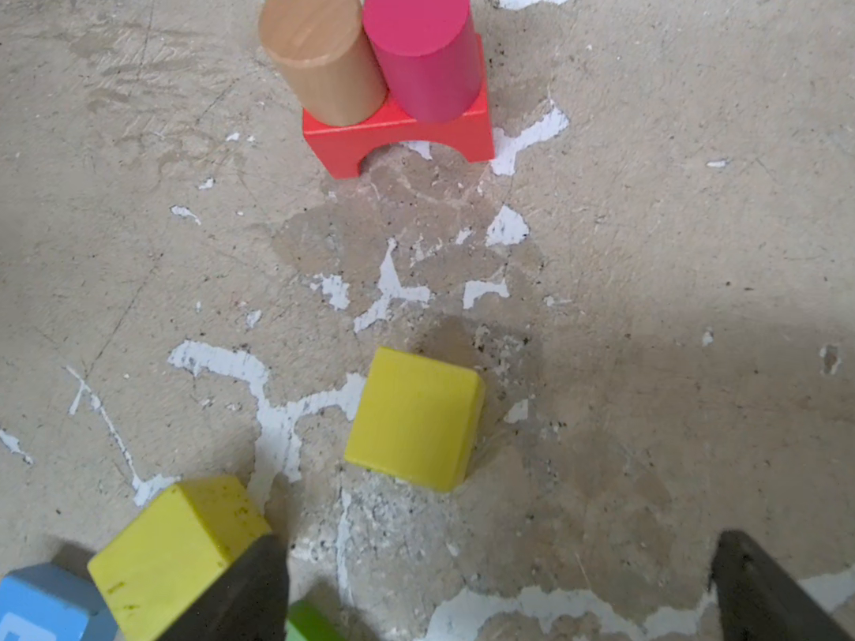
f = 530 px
If someone named the wrong side of the pink cylinder seen at (418, 13) for the yellow block seen at (170, 552) from the camera's view, which side would a correction say: left or right?
1. left
2. right
1. left

Seen by the camera, which item is not farther right, the pink cylinder seen at (418, 13) or the yellow block seen at (170, 552)?
1. the yellow block
2. the pink cylinder
1. the yellow block

